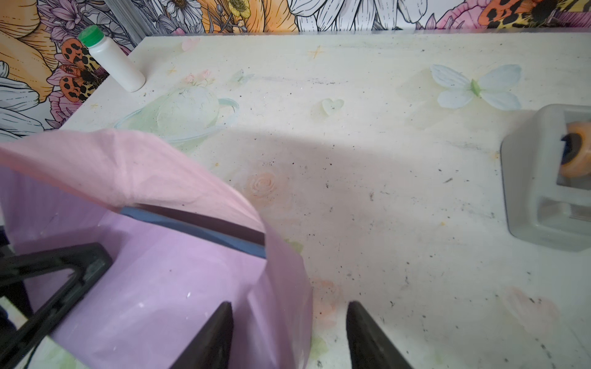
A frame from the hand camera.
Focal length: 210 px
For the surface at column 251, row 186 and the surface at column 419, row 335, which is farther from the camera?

surface at column 251, row 186

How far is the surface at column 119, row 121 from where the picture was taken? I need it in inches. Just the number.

16.8

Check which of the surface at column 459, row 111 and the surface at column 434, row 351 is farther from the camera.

surface at column 459, row 111

